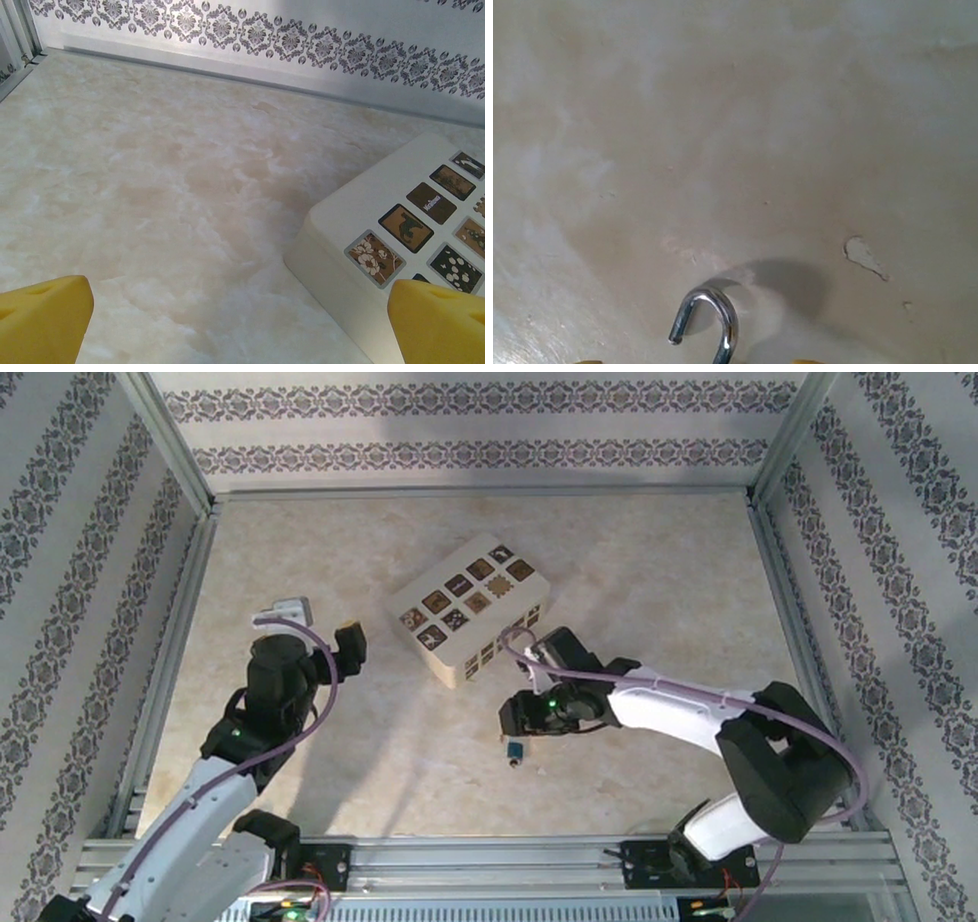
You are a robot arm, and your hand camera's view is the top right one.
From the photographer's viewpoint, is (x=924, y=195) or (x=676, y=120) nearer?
(x=924, y=195)

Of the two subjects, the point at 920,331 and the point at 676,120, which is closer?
the point at 920,331

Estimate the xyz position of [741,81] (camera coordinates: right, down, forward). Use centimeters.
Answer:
(0.1, -2.4, 11.2)

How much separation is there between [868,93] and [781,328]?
0.06 meters

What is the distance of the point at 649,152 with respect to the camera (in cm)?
12.6

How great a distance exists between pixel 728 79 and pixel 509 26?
83mm

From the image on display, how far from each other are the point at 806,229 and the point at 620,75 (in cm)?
6.7

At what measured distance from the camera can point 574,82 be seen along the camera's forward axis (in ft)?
0.44

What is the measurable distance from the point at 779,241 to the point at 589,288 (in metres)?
0.07

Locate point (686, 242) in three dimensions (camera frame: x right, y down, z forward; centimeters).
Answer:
(-1.4, 1.7, 12.4)

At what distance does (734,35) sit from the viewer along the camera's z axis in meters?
0.11

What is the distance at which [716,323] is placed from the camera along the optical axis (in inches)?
4.87

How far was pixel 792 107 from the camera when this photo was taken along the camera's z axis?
107 mm

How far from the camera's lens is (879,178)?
0.331 ft

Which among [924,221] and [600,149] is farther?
[600,149]

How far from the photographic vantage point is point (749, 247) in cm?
11.6

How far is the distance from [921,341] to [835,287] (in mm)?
21

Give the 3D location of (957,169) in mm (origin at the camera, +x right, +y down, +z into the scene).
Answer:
(44, -2, 94)

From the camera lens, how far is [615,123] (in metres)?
0.13

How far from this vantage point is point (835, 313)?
0.11 meters

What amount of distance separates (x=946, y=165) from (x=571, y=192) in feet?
0.35
